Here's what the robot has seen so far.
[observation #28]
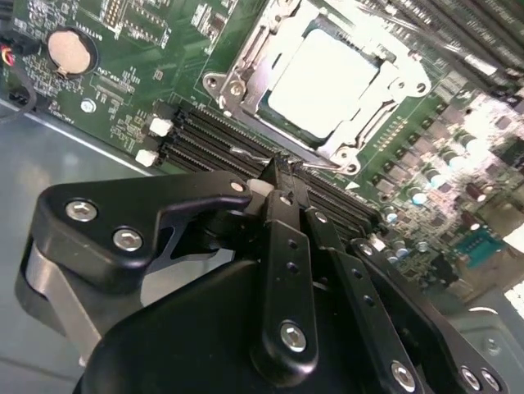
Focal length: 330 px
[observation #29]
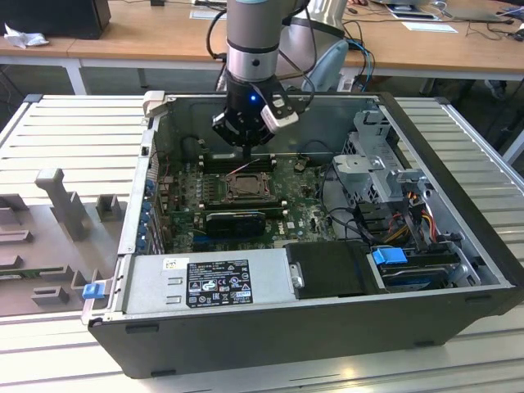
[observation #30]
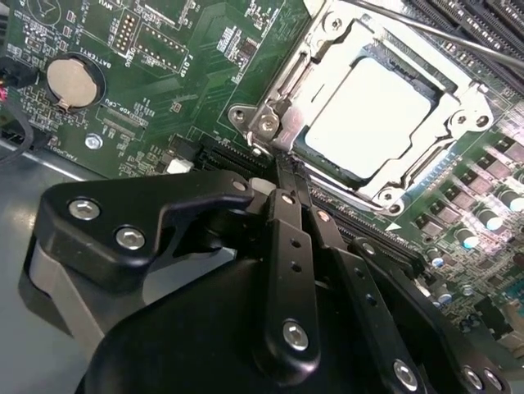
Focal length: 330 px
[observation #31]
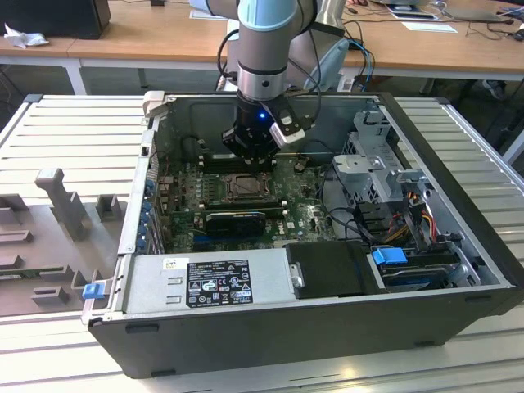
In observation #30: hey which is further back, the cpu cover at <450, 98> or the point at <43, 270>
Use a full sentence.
Between the cpu cover at <450, 98> and the point at <43, 270>, the greater distance from the camera belongs to the cpu cover at <450, 98>.

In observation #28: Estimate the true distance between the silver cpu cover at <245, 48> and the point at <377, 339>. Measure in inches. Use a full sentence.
The distance from the silver cpu cover at <245, 48> to the point at <377, 339> is 5.4 inches.

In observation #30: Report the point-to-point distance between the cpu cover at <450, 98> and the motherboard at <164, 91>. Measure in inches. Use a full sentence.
The segment joining the cpu cover at <450, 98> and the motherboard at <164, 91> has a length of 4.7 inches.

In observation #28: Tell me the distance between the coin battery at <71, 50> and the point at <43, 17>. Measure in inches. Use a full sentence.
The distance of the coin battery at <71, 50> from the point at <43, 17> is about 0.8 inches.

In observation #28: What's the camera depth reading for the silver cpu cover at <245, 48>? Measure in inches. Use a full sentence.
The distance between the lens and the silver cpu cover at <245, 48> is 6.1 inches.

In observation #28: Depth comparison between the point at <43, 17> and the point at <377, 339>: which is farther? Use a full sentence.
Between the point at <377, 339> and the point at <43, 17>, the one that lies farther from the camera is the point at <43, 17>.

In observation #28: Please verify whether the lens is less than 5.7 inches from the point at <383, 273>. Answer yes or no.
yes

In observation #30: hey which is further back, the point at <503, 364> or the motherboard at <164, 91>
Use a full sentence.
Of the pair the point at <503, 364> and the motherboard at <164, 91>, the one farther out is the point at <503, 364>.

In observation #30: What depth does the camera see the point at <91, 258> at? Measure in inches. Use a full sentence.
Seen from the camera, the point at <91, 258> lies at a depth of 2.6 inches.

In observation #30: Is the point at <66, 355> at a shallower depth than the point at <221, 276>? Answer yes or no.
no

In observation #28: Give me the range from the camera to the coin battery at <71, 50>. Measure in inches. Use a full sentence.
The distance from the camera to the coin battery at <71, 50> is 6.1 inches.

